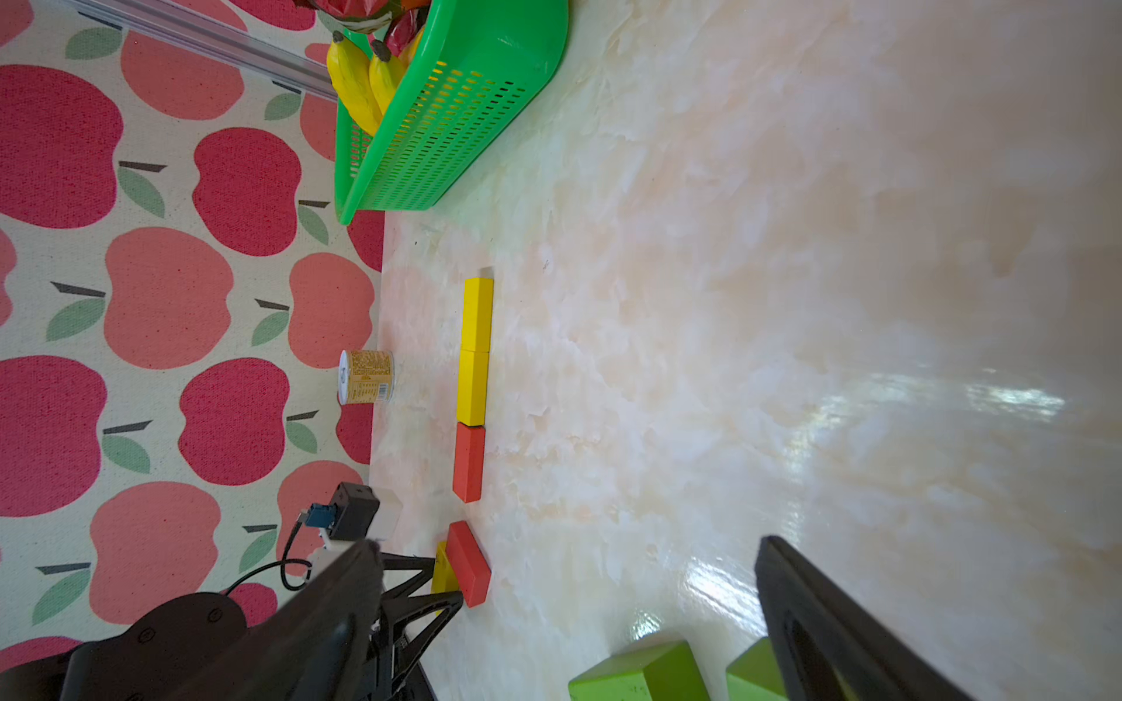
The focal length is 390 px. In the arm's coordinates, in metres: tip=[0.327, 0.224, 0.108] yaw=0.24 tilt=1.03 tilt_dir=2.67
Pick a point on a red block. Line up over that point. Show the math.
Red block: pixel (465, 556)
Going straight down, the gripper lands at: (759, 501)
Gap right in the picture ≈ -0.249 m
Gap up in the picture ≈ -0.088 m
Picture right, in the arm's axes = (cos(yaw), sin(yaw)) = (cos(0.24), sin(0.24)) = (0.971, 0.238)
Picture up, in the arm's axes = (-sin(yaw), cos(yaw)) = (-0.238, 0.971)
Move = gap right · picture right + gap up · picture up = -0.249 · (0.971, 0.238) + (-0.088) · (-0.238, 0.971) = (-0.221, -0.145) m
Goal = tip + move = (0.327, 0.224) + (-0.221, -0.145) = (0.106, 0.079) m
Distance to move = √((-0.221)² + (-0.145)²) = 0.264 m
Lined up before moving (within 0.02 m)? 0.264 ≥ 0.02, so no
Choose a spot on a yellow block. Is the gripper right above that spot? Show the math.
Yellow block: pixel (477, 288)
Going straight down, the gripper lands at: (759, 501)
Gap right in the picture ≈ -0.230 m
Gap up in the picture ≈ 0.125 m
Picture right, in the arm's axes = (cos(yaw), sin(yaw)) = (cos(0.24), sin(0.24)) = (0.971, 0.238)
Picture up, in the arm's axes = (-sin(yaw), cos(yaw)) = (-0.238, 0.971)
Move = gap right · picture right + gap up · picture up = -0.230 · (0.971, 0.238) + 0.125 · (-0.238, 0.971) = (-0.253, 0.067) m
Goal = tip + move = (0.327, 0.224) + (-0.253, 0.067) = (0.074, 0.291) m
Distance to move = √((-0.253)² + 0.067²) = 0.262 m
Lined up (within 0.02 m)? 0.262 ≥ 0.02, so no
